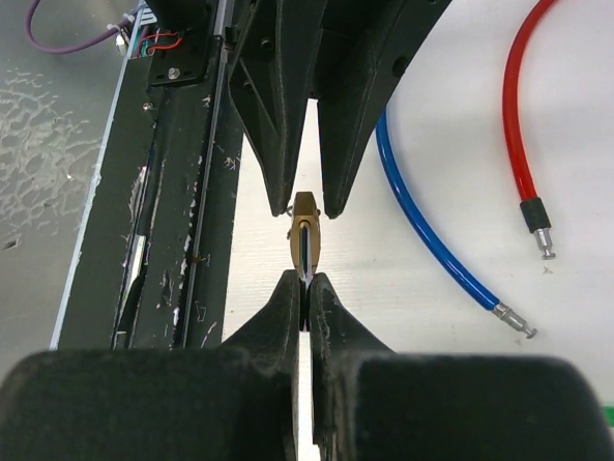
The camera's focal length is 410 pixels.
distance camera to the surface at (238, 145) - 17.1 in
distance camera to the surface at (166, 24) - 18.9 in
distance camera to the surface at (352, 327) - 3.6 in
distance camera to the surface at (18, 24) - 23.4 in
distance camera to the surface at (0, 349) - 15.6 in
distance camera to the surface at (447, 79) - 15.6 in
